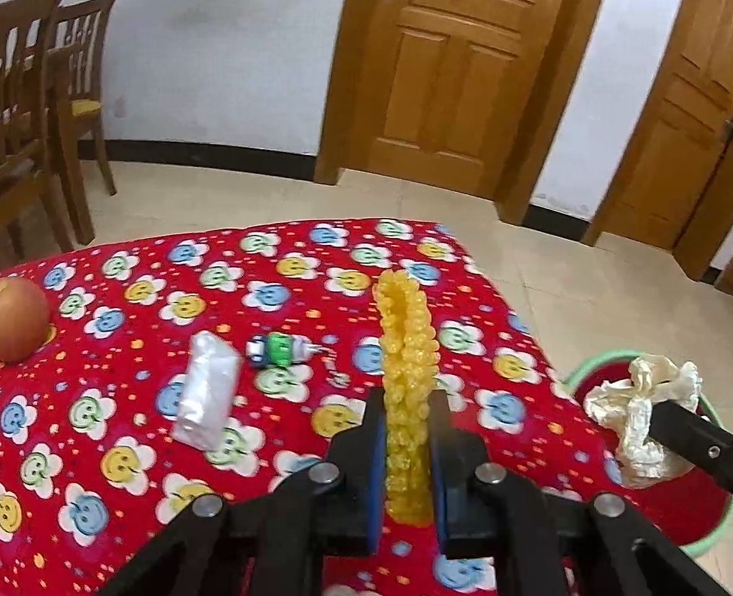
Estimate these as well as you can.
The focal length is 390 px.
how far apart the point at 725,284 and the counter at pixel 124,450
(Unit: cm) 287 cm
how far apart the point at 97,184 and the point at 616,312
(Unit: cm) 245 cm
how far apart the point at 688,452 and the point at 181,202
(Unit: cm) 169 cm
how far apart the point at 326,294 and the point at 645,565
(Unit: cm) 30 cm
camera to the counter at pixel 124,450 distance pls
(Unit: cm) 19 cm
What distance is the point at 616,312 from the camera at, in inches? 52 in
